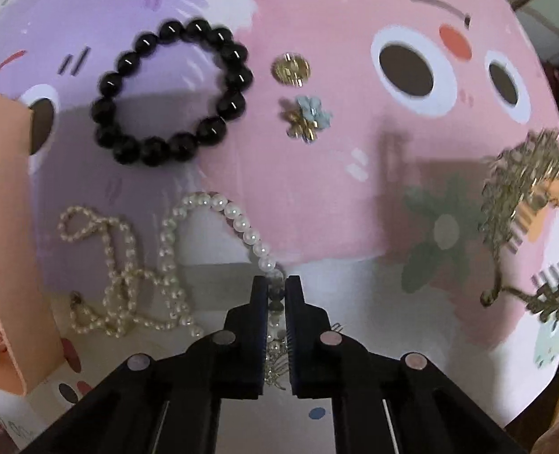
> I need to know if the gold round charm located at (x=291, y=68) is closer than 10 inches to the camera.
(a) Yes
(b) No
(a) Yes
> Let me know the depth of the blue-and-gold flower brooch located at (x=306, y=119).
(a) 3.2 inches
(b) 5.2 inches
(b) 5.2 inches
> is the camera less than 8.7 inches away from the cartoon table mat located at (x=361, y=25)
(a) Yes
(b) No
(a) Yes
> What is the Euclidean distance between the blue-and-gold flower brooch located at (x=306, y=119) and the point at (x=221, y=287)?
(a) 7.5 inches
(b) 3.7 inches
(b) 3.7 inches
> How much distance separates the camera from the point at (x=166, y=371)?
(a) 0.6 inches
(b) 1.3 inches
(c) 0.3 inches
(d) 2.7 inches
(d) 2.7 inches
> Report the depth value at the point at (x=221, y=287).
(a) 5.2 inches
(b) 28.6 inches
(c) 16.2 inches
(d) 9.2 inches
(a) 5.2 inches
